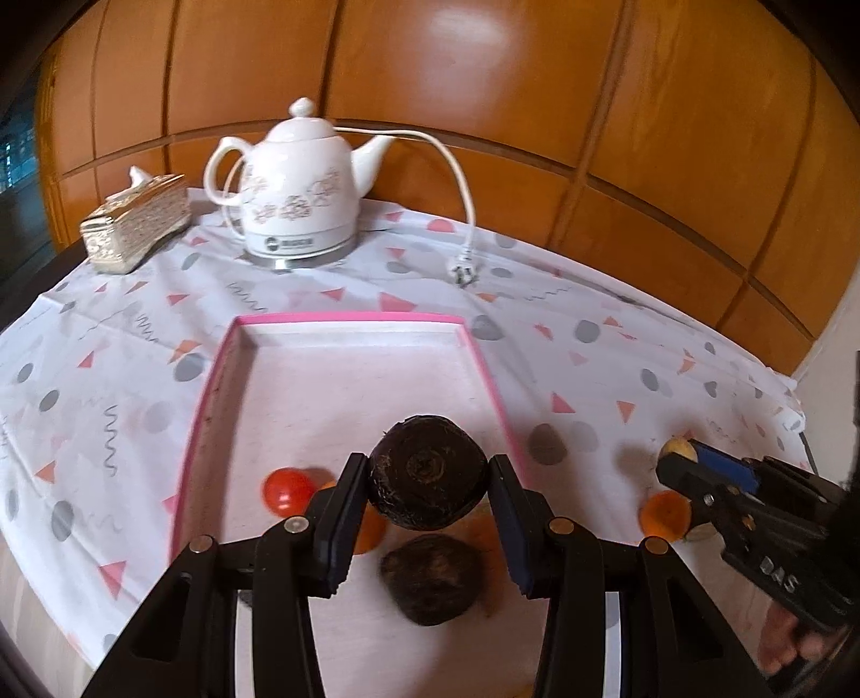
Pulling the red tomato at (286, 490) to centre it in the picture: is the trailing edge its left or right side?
left
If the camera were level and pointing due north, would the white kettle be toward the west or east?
west
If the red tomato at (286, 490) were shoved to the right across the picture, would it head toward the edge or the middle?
the middle
